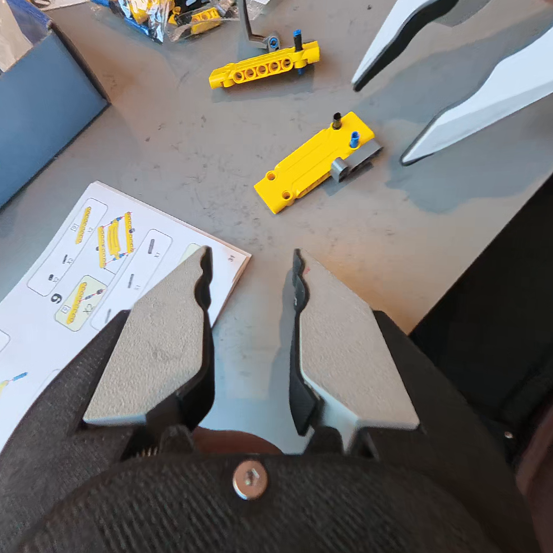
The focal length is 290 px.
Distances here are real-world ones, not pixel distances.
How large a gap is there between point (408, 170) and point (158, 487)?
19.8 cm

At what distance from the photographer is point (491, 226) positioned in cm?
17.4

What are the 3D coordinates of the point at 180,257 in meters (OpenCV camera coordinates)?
(-0.061, -0.012, 0.177)

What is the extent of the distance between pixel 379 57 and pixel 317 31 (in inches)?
3.52

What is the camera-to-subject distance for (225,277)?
0.556 ft

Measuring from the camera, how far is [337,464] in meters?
0.05

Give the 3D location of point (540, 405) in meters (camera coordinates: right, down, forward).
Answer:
(0.197, 0.097, 0.236)

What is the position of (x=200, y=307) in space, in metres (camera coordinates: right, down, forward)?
(-0.025, 0.010, 0.092)

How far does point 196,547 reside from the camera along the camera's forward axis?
0.136 ft

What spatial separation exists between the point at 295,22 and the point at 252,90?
0.215ft

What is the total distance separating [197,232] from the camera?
7.14 inches

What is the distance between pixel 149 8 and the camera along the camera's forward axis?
0.672ft

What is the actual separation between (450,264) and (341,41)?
173 millimetres

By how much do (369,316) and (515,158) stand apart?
0.16 meters

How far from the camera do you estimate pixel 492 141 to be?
0.612 feet

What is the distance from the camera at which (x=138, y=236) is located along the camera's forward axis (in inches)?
7.13

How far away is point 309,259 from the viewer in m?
0.12

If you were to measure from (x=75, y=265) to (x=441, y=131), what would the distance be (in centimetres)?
22.2
